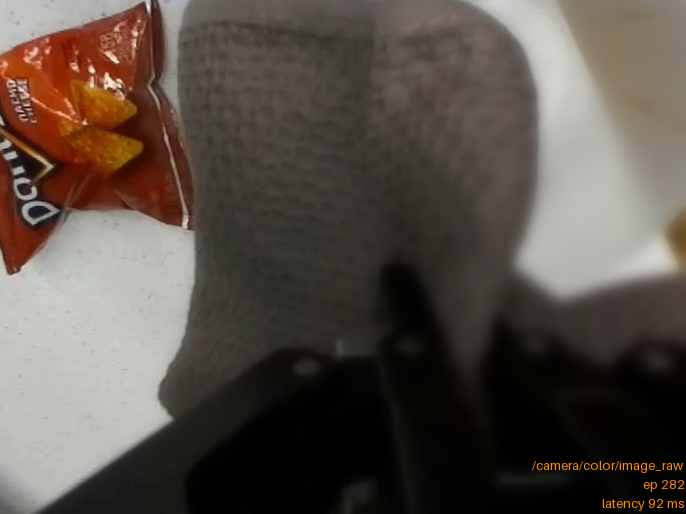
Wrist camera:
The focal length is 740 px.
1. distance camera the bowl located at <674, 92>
380 millimeters
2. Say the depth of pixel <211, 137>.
171 millimeters
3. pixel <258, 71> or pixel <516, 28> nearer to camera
pixel <258, 71>
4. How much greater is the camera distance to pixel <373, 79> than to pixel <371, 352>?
27 millimeters
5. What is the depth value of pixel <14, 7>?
401 millimeters
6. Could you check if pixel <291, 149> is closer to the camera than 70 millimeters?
no
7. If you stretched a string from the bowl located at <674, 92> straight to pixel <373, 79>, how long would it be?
280 millimeters
